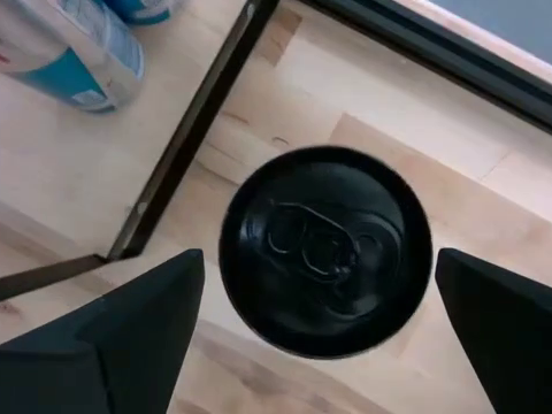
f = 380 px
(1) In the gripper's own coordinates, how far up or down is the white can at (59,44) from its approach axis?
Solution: Move 62 millimeters up.
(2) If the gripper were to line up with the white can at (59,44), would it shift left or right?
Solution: Confirmed: left.
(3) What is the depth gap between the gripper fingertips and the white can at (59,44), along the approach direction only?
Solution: 54 millimeters in the pointing direction.
